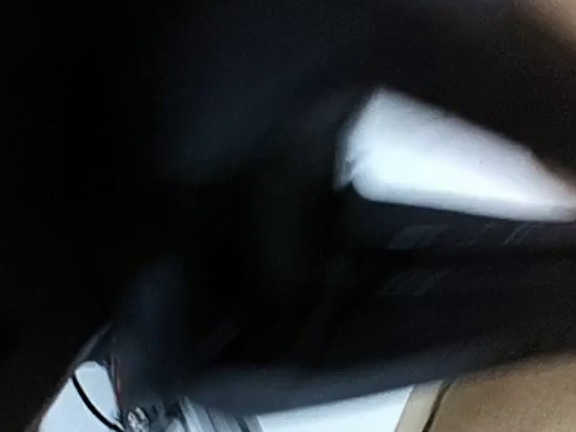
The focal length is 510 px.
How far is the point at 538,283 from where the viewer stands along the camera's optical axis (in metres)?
0.06

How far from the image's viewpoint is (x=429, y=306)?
6.4cm

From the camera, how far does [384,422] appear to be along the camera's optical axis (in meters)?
0.20

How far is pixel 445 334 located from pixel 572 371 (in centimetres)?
12.2

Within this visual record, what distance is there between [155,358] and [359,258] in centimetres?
3.1

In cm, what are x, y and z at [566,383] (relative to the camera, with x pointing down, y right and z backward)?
(5.5, 9.4, -14.9)

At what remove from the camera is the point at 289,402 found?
0.06m

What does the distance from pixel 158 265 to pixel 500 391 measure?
0.508 feet

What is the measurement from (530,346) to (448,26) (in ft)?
0.14

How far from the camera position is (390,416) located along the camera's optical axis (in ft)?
0.64

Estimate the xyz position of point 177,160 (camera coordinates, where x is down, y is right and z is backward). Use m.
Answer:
(-0.004, -0.009, -0.040)

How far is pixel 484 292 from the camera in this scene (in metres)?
0.06

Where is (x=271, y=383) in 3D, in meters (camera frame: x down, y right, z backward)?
(0.021, -0.002, -0.063)

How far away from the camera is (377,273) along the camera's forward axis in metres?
0.07

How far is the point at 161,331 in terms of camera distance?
54mm

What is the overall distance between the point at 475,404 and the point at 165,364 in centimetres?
14.7

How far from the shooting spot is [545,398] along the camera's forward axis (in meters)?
0.15

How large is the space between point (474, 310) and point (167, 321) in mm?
37
